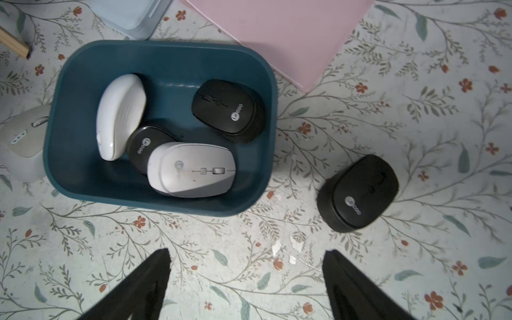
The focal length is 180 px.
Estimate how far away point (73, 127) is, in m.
0.210
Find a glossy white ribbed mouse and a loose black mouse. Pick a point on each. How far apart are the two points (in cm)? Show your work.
Glossy white ribbed mouse: at (120, 116), depth ≈ 21.5 cm
Loose black mouse: at (359, 194), depth ≈ 19.8 cm
Offset in the image plane ≈ 28.7 cm
Depth offset = 21.5 - 19.8 = 1.7 cm
Straight-line distance = √(offset in the image plane² + depth offset²) = √(28.7² + 1.7²) = 28.8 cm
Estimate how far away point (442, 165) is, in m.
0.222
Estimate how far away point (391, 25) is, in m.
0.245
